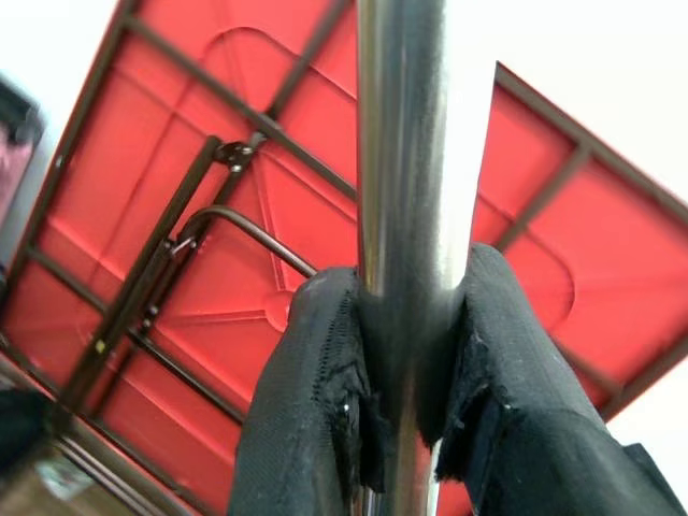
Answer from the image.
Q: How far into the scene is the spot at pixel (592, 203), counting from the camera? Measure in cm. Round it. Just the number.
A: 57
Q: Need depth of the spot at pixel (110, 205) from the camera. Measure in cm. Round it. Just the number.
A: 70
Q: What's the range from the camera to the spot at pixel (455, 268)? Measure in cm. Round it. Just the number.
A: 7
Q: I want to know how far the spot at pixel (141, 419) is from the camera. Measure in cm. Round it. Just the number.
A: 77
Q: From where the camera is, is the spot at pixel (577, 49) the more distant one compared to the spot at pixel (162, 240)? Return a boolean.
A: false
Q: Depth of the spot at pixel (579, 260) from the viewer? Measure in cm. Round it. Just the number.
A: 59
